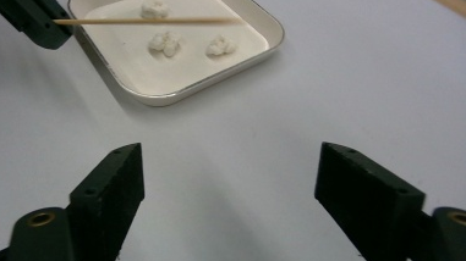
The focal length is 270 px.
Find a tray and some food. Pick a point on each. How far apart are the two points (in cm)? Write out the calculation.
Tray: at (160, 78), depth ≈ 20.8 cm
Food: at (164, 43), depth ≈ 21.7 cm
Gap in the image plane ≈ 3.1 cm
Depth gap = 21.7 - 20.8 = 0.9 cm
Total distance = √(gap in the image plane² + depth gap²) = √(3.1² + 0.9²) = 3.2 cm
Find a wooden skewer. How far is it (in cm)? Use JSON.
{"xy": [182, 21], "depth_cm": 24.8}
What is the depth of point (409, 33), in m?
0.275
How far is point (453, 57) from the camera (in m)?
0.259
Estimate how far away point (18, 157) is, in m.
0.165
